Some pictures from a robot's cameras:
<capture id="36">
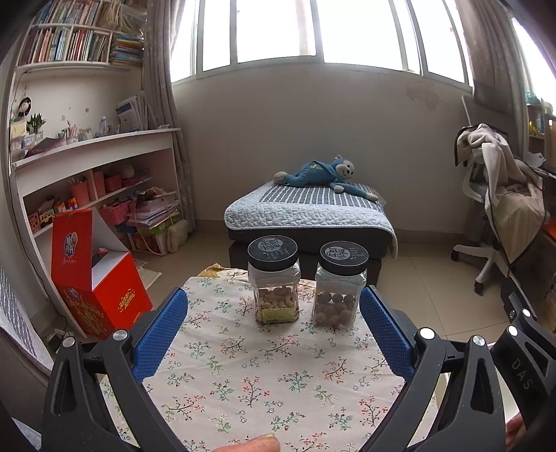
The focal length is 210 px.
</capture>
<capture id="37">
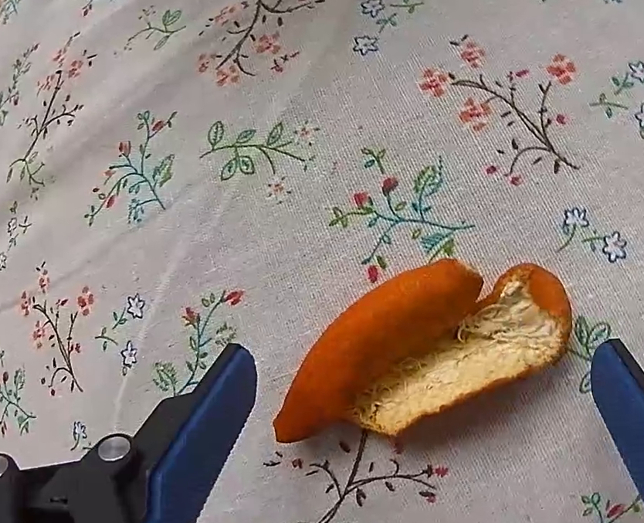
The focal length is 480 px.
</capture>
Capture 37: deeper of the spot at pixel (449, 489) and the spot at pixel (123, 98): the spot at pixel (123, 98)
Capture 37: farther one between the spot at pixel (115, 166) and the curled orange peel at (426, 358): the spot at pixel (115, 166)
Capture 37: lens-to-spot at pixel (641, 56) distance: 0.126m
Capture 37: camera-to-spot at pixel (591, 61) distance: 0.132m
